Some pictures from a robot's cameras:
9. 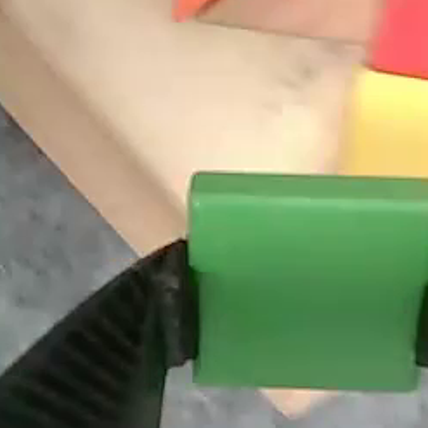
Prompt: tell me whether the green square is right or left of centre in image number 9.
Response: right

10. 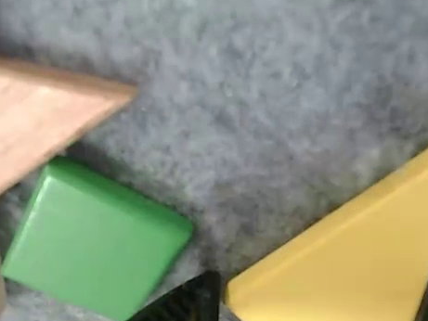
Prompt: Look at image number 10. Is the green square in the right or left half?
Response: left

